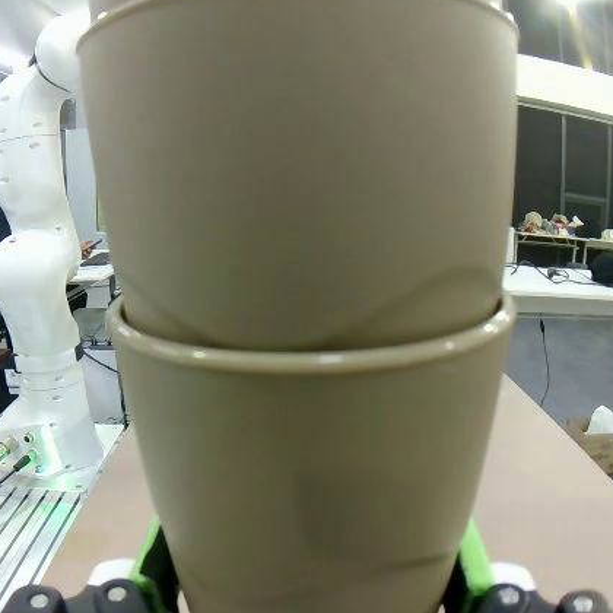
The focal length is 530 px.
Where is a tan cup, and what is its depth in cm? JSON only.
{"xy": [313, 476], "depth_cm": 7.8}
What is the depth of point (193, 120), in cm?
6.2
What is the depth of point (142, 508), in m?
0.50
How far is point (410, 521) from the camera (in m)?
0.09
